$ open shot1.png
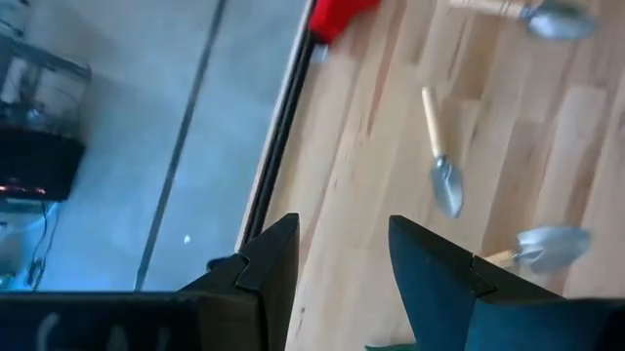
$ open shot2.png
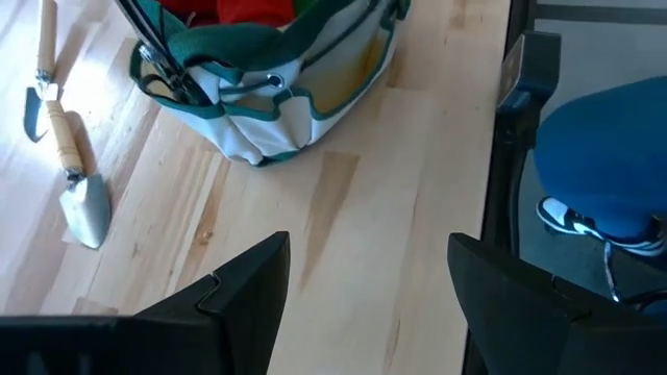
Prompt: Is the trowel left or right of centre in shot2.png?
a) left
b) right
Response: a

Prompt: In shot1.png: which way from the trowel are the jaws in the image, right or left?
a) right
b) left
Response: b

